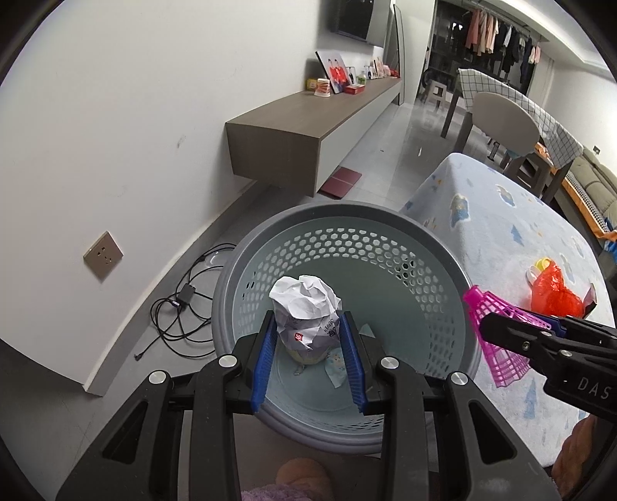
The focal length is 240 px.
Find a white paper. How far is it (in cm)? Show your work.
Position in the image: (307, 305)
Edges: (277, 324), (336, 311)
Apparent size = sqrt((336 - 277)**2 + (324 - 311)**2) = 60 px
Real size ~ 2.8 cm
Distance = focal length * real size / apparent size = 240 * 2.8 / 60 = 11.2 cm
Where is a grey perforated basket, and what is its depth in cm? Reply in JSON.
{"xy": [397, 279], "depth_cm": 31.8}
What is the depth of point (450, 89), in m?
2.609
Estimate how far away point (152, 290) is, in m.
0.583
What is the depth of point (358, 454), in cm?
12.4
